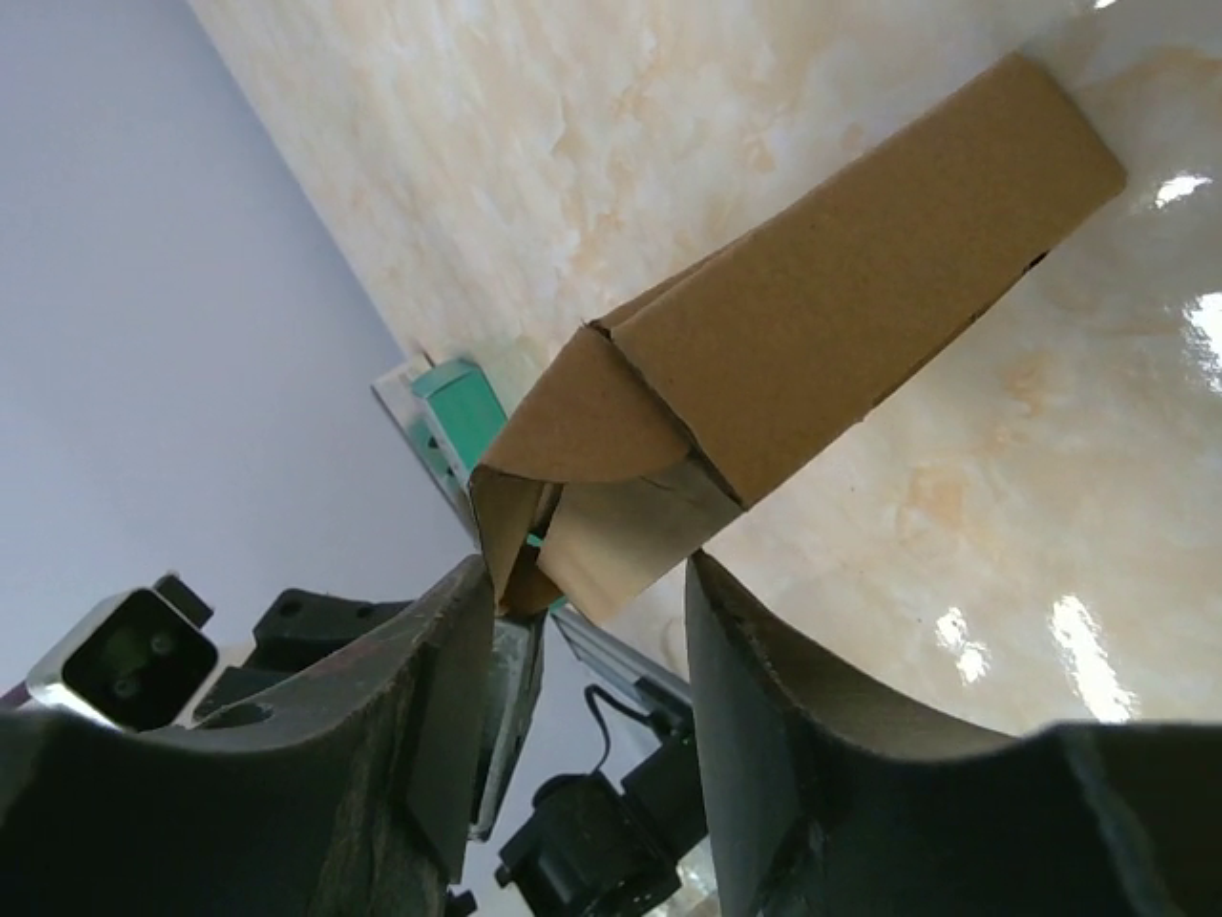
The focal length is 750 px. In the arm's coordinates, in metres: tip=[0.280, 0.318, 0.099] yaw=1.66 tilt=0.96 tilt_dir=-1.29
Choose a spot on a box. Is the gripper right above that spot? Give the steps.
Box: pixel (690, 400)
Spot straight below the gripper: (889, 371)
Gap right in the image: about 0.009 m (measured parallel to the ground, though from here the point appears left of the landing spot)
Gap up in the image: about 0.059 m (measured parallel to the ground, though from here the point appears below the landing spot)
Image right, in the arm's axes = (cos(yaw), sin(yaw)) = (cos(1.66), sin(1.66)) = (-0.089, 0.996)
Image up, in the arm's axes = (-sin(yaw), cos(yaw)) = (-0.996, -0.089)
Move = gap right * image right + gap up * image up = 0.009 * (-0.089, 0.996) + 0.059 * (-0.996, -0.089) = (-0.060, 0.004) m
New position = tip + move = (0.280, 0.318) + (-0.060, 0.004) = (0.220, 0.322) m
Length of the move = sqrt((-0.060)^2 + 0.004^2) = 0.060 m
Lined up (within 0.02 m)? 0.060 >= 0.02, so no
